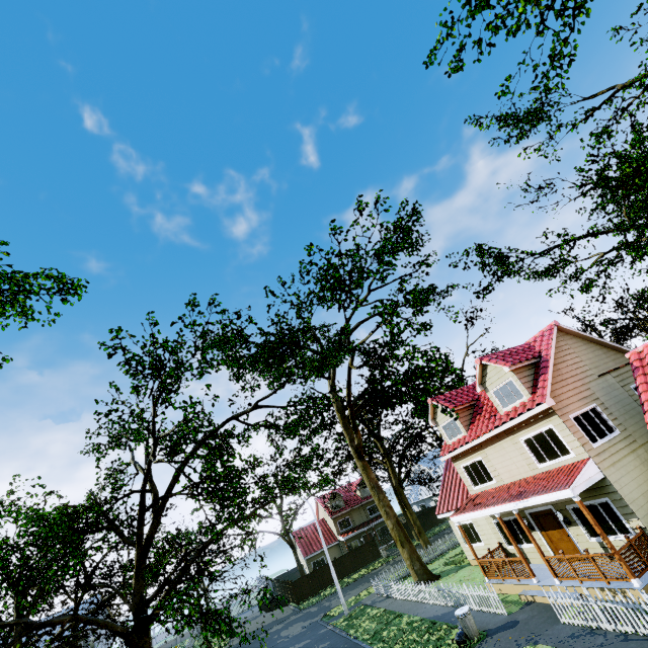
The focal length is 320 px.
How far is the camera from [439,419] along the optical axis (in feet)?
66.2

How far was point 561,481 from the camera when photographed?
12555mm

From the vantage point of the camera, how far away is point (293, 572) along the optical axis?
178 feet

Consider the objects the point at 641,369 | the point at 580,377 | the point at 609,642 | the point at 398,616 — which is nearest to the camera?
the point at 609,642

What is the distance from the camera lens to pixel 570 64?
1159 centimetres

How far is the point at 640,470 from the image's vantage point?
12.9m

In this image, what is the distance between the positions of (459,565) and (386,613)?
250 inches

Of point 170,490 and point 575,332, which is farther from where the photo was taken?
point 575,332

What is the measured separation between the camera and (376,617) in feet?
67.8

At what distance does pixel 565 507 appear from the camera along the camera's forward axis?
14.0 metres

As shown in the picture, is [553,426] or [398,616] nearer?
[553,426]

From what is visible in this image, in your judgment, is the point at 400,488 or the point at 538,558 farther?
the point at 400,488

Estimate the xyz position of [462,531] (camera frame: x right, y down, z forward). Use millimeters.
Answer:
(7438, 11144, 17438)

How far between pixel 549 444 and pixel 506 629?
7.28 meters

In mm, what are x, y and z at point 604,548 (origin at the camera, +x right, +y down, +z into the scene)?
(11131, 8885, 12836)

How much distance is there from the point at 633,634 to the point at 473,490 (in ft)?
30.8

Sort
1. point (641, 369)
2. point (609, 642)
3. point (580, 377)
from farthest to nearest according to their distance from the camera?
1. point (580, 377)
2. point (641, 369)
3. point (609, 642)

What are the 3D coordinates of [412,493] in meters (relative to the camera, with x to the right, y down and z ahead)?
(16.42, 31.44, 60.06)

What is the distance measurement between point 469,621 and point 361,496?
3887cm

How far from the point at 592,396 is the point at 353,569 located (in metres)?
37.1

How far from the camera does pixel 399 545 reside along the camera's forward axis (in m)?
23.2

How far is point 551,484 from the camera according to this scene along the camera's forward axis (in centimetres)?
1291

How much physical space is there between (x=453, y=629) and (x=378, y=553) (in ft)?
100
